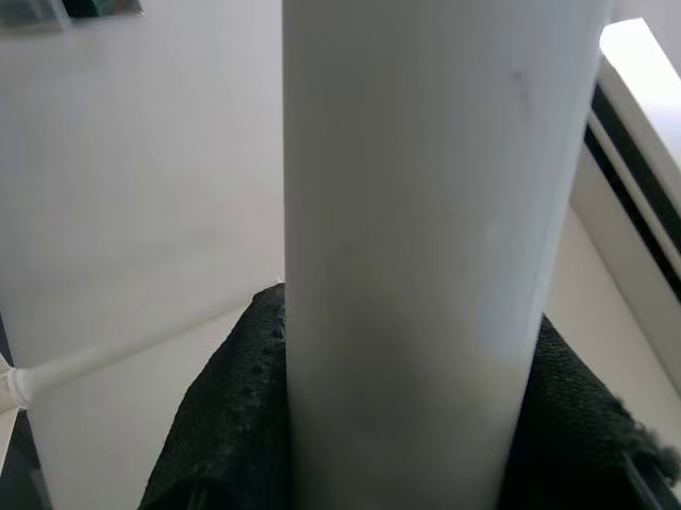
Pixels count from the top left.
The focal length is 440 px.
[request] Between the spot at (276,316) and the spot at (451,230), what's closest to the camera?
[1] the spot at (451,230) [2] the spot at (276,316)
[reply] 1
[request] Can you tell if the spot at (334,459) is more than 3.8 centimetres away from the camera?
[1] Yes [2] No
[reply] 1
[request] Camera distance of the spot at (529,431)?
[1] 6.1 centimetres [2] 2.8 centimetres [3] 1.3 centimetres [4] 0.6 centimetres
[reply] 1
